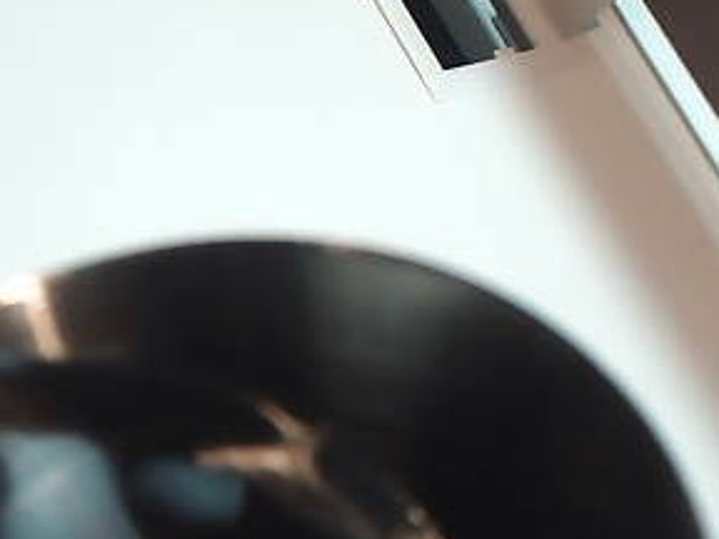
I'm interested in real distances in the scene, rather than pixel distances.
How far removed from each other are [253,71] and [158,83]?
1.60 inches

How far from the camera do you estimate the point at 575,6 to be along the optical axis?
527mm

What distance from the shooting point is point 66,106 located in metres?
0.372

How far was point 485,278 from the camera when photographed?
0.438m

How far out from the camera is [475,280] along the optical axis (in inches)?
17.13

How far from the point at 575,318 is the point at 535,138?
0.086m

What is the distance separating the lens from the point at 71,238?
352 mm

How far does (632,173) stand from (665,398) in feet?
0.369

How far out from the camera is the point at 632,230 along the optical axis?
0.500 metres

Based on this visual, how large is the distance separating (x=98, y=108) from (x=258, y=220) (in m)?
0.064

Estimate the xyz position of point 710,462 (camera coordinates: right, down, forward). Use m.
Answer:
(0.145, 0.080, 0.462)

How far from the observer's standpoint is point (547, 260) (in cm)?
46.2

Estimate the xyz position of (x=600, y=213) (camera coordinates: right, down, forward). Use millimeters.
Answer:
(106, -25, 494)

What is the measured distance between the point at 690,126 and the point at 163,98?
28.6 cm

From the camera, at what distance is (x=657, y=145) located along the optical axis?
539 millimetres

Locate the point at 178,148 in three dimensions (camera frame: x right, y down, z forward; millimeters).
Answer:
(-61, -41, 388)

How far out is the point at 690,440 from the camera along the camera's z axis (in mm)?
461

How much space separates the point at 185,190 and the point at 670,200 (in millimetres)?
249
